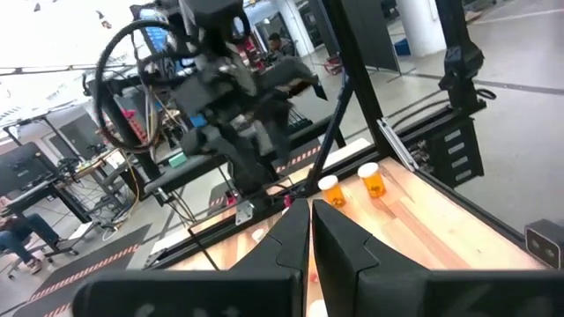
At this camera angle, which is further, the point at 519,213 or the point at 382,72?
the point at 382,72

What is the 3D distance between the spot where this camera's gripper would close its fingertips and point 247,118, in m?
0.24

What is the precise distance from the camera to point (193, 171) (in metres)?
1.02

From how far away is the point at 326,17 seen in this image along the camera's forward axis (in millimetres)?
617

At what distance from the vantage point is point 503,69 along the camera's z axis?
2.71m

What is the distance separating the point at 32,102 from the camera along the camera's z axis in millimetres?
4100

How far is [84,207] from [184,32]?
462.2 cm

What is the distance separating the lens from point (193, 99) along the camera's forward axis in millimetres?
300

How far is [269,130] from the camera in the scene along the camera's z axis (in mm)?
328

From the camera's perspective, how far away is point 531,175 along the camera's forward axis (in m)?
1.51

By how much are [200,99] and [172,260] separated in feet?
2.02

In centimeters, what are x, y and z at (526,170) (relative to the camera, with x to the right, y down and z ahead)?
(133.5, 5.1, 155.6)

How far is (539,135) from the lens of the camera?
1743 millimetres

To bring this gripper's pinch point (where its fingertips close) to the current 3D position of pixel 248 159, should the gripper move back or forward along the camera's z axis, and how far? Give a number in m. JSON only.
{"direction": "forward", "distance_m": 0.246}

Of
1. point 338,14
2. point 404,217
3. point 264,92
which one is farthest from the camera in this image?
point 338,14

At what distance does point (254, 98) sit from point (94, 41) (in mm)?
4980

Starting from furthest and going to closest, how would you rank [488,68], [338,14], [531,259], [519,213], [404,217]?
1. [488,68]
2. [519,213]
3. [338,14]
4. [404,217]
5. [531,259]

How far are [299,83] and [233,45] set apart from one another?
0.09 m

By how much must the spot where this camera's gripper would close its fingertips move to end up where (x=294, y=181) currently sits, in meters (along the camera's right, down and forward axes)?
(0.020, 0.041, 0.725)

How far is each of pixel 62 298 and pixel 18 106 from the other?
9.620ft

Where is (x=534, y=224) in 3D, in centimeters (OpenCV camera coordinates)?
(31.2, 8.0, 35.2)

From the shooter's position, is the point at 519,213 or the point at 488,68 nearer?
the point at 519,213

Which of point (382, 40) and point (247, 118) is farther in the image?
point (382, 40)

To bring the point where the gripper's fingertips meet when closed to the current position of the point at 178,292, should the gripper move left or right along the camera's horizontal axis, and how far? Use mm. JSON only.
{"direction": "left", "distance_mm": 24}

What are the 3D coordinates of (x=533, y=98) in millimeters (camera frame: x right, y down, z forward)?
(1856, -470, 2101)

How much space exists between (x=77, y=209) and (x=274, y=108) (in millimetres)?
4657

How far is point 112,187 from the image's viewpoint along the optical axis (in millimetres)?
4295
